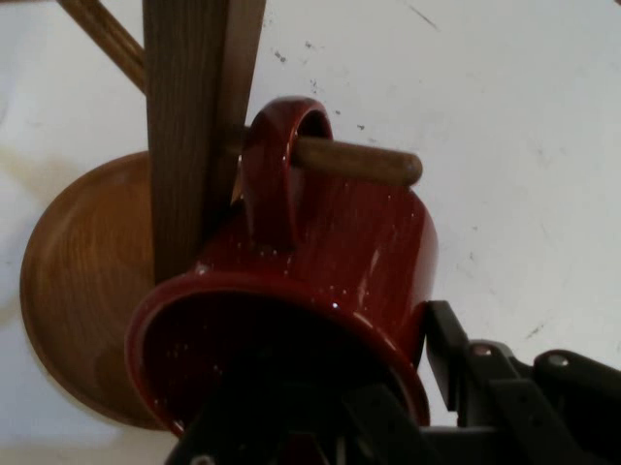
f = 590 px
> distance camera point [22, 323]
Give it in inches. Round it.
11
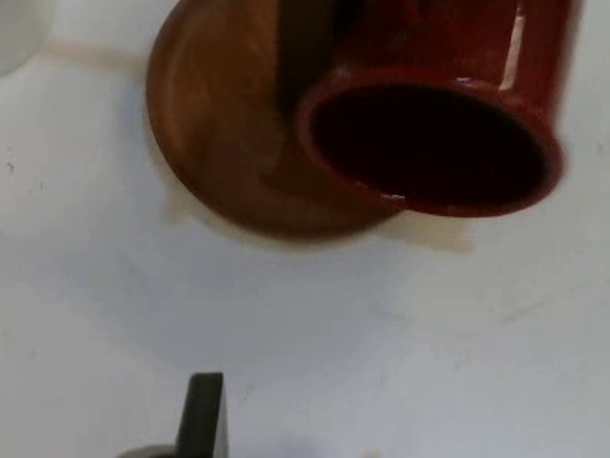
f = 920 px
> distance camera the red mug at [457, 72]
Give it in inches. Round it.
12
